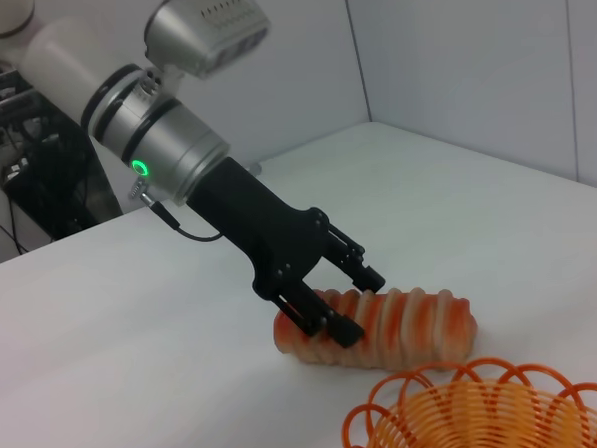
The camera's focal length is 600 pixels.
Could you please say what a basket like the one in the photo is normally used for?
Holding or serving items
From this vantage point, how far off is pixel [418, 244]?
573 mm
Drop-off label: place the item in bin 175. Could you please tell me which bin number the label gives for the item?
Bin 175
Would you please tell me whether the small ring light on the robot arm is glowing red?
No, it's green.
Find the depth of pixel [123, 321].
593 mm
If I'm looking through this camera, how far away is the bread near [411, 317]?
409 mm
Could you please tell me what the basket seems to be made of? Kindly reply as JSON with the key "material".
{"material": "woven wicker or plastic strands"}
